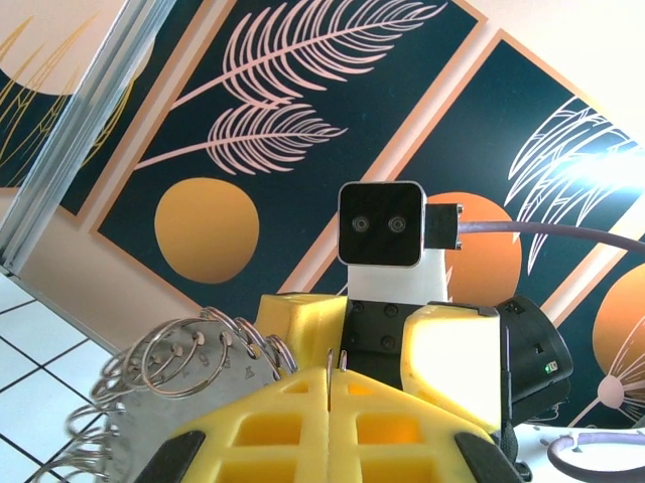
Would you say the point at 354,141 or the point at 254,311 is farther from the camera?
the point at 254,311

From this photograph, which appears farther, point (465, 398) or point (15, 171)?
point (15, 171)

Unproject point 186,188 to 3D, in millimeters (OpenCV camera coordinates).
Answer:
(-217, -90, 646)

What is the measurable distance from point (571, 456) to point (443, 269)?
20.0cm

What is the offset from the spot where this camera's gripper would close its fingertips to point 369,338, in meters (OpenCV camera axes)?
(0.021, 0.010, 0.092)

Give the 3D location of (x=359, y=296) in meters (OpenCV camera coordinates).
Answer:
(0.020, 0.027, 0.203)

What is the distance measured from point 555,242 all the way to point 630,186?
0.424 feet

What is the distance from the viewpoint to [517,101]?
57.8 centimetres

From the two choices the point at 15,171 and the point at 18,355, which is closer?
the point at 18,355

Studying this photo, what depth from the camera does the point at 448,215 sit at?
0.636 feet

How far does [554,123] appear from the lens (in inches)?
22.76

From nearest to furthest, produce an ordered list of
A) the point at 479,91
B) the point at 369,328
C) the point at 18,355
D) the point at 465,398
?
the point at 465,398
the point at 369,328
the point at 18,355
the point at 479,91

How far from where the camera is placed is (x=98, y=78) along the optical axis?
0.601 m

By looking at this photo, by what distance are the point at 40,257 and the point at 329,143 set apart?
536 millimetres

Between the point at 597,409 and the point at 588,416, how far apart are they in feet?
0.061

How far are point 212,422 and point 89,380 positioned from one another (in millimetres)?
588

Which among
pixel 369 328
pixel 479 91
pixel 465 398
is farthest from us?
pixel 479 91

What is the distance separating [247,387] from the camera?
0.415 ft

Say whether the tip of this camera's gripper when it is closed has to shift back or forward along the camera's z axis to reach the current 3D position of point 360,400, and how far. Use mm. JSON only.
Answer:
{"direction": "back", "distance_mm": 20}

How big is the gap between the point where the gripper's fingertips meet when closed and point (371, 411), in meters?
0.024

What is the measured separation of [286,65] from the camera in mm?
600

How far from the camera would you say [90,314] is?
69.8 centimetres

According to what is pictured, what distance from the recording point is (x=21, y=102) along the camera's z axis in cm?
52.6

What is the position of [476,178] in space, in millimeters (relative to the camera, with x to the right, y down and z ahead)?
(236, -99, 603)

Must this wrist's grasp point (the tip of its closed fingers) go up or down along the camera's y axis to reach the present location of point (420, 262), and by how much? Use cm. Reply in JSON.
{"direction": "up", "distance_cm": 2.5}

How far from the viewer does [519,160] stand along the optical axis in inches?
23.32

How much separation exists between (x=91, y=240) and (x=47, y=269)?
0.099 meters
